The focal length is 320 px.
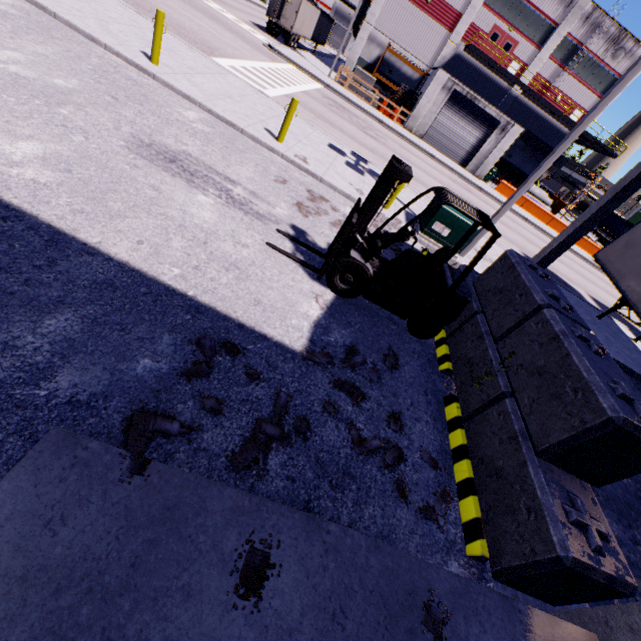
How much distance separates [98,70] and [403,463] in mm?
10116

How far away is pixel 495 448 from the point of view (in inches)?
166

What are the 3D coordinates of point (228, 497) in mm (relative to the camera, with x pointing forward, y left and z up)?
(2562, 733, -1413)

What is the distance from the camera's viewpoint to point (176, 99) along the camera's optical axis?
8.31 m

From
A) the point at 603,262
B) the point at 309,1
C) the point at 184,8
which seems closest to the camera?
the point at 603,262

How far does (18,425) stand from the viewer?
7.96 feet

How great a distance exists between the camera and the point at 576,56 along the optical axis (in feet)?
99.6

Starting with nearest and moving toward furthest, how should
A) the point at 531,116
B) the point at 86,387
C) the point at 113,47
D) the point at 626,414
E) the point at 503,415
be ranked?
the point at 86,387, the point at 626,414, the point at 503,415, the point at 113,47, the point at 531,116

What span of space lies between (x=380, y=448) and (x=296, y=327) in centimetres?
195

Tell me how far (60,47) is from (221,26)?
61.5 ft

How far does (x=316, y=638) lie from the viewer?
2.13 metres

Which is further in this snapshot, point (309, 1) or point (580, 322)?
point (309, 1)

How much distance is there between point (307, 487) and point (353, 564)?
2.60ft

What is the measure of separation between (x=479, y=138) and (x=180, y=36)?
25957 millimetres

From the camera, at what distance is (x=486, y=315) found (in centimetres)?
575

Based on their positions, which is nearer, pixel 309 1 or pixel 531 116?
pixel 309 1

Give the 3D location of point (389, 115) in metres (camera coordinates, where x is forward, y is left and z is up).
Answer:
(29.34, -6.28, 18.75)

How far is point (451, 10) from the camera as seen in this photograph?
98.2ft

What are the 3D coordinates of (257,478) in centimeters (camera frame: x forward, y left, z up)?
(299, 58, -147)

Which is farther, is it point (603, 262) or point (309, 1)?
point (309, 1)

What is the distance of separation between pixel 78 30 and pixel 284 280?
9.15 metres

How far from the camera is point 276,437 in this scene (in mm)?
3352

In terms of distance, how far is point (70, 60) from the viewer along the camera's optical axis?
6.93 meters
